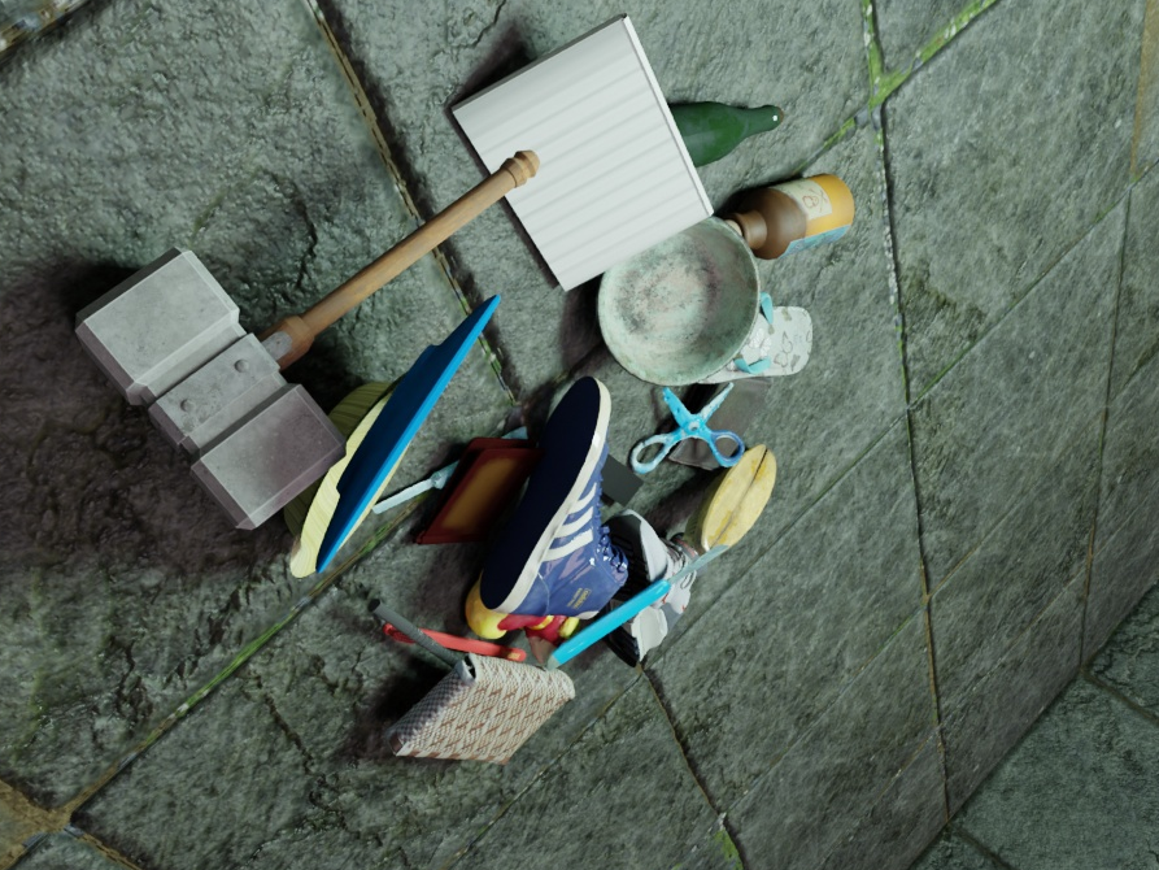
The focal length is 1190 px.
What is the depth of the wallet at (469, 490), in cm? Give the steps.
Opposite edges: (414, 541), (535, 445)
Real span across the line of sight ≈ 13.8 cm
Apparent span = √((535 − 414)² + (541 − 445)²) = 154 px
Depth = focal length × real span ÷ apparent span = 1190 × 13.8 ÷ 154 = 106.6 cm
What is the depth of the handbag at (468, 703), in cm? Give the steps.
Opposite edges: (385, 738), (574, 684)
Real span across the line of sight ≈ 19.5 cm
Apparent span = √((574 − 385)² + (738 − 684)²) = 197 px
Depth = focal length × real span ÷ apparent span = 1190 × 19.5 ÷ 197 = 117.8 cm
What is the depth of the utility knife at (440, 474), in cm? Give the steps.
Opposite edges: (376, 513), (527, 431)
Real span across the line of sight ≈ 15.0 cm
Apparent span = √((527 − 376)² + (513 − 431)²) = 172 px
Depth = focal length × real span ÷ apparent span = 1190 × 15.0 ÷ 172 = 103.8 cm
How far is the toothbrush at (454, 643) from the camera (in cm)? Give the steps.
Opposite edges: (382, 631), (527, 653)
Real span across the line of sight ≈ 14.4 cm
Apparent span = √((527 − 382)² + (653 − 631)²) = 147 px
Depth = focal length × real span ÷ apparent span = 1190 × 14.4 ÷ 147 = 116.6 cm
